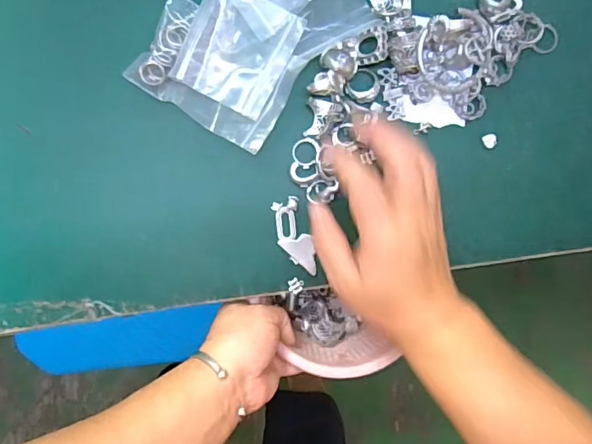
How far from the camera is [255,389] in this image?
35.2 cm

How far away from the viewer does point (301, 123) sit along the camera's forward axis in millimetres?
372

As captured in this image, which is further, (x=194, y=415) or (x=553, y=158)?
(x=553, y=158)

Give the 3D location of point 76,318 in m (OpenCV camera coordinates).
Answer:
(-0.172, 0.076, 0.375)

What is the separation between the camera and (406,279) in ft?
1.00

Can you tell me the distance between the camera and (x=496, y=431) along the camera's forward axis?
0.29m

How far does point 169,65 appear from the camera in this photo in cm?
35.2

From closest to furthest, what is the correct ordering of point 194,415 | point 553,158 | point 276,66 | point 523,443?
1. point 523,443
2. point 194,415
3. point 276,66
4. point 553,158

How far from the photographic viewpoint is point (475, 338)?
311 millimetres

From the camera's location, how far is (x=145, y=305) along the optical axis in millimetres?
377

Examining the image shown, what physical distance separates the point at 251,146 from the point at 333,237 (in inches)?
3.52

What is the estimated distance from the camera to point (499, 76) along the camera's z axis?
0.38 meters

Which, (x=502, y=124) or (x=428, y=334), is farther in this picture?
(x=502, y=124)

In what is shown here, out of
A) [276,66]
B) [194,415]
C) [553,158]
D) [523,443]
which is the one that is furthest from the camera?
[553,158]

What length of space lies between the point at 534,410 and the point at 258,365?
0.557ft

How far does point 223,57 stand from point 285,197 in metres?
0.11

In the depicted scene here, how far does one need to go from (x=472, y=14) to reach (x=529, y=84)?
0.220 feet

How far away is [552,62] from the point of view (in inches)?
15.02

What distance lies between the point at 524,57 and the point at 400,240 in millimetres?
188

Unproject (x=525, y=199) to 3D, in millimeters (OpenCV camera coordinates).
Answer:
(171, -17, 387)

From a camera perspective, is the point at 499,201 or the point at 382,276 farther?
the point at 499,201

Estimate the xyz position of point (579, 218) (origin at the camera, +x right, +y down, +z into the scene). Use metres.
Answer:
(0.210, -0.003, 0.387)

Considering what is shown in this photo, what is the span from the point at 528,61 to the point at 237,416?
0.33 meters
